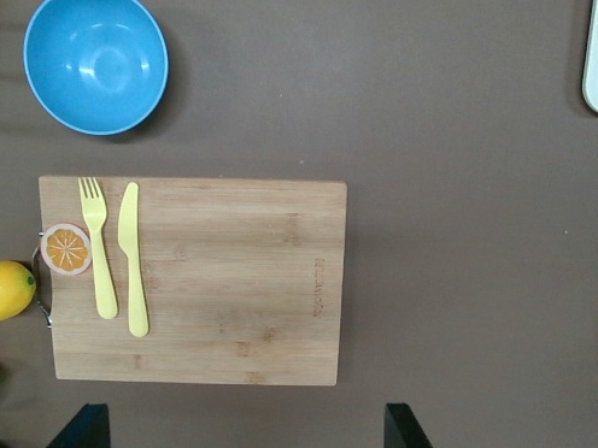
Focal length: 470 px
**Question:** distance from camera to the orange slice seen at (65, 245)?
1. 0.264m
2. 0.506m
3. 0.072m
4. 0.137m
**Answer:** 2. 0.506m

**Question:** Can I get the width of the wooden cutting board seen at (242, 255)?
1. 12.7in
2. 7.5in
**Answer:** 1. 12.7in

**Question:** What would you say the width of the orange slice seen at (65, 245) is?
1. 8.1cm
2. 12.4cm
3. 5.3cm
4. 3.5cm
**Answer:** 3. 5.3cm

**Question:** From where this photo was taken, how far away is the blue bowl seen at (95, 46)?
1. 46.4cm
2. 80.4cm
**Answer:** 1. 46.4cm

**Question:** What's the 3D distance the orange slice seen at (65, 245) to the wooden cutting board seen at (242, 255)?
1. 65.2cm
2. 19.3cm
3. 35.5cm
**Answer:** 2. 19.3cm

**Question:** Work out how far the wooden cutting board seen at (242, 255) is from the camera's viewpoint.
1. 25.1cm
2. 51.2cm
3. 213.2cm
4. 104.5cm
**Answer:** 2. 51.2cm

